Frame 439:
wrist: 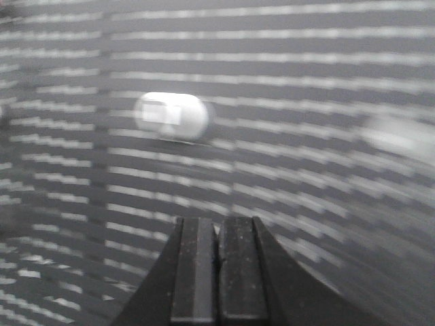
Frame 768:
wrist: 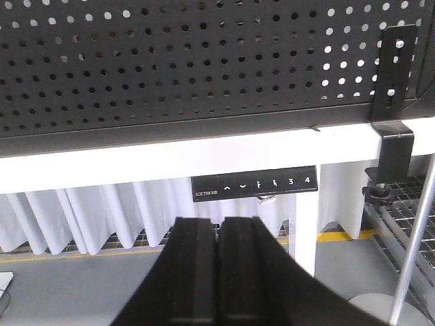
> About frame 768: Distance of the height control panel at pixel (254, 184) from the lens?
34.6 cm
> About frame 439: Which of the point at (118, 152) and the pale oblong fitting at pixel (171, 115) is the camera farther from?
The point at (118, 152)
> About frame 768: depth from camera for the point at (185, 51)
31.0 cm
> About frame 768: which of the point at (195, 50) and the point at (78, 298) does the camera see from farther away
The point at (78, 298)
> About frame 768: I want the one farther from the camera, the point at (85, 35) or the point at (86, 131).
The point at (86, 131)
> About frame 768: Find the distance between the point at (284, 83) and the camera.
32.6 cm
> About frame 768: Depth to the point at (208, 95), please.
33.4 cm
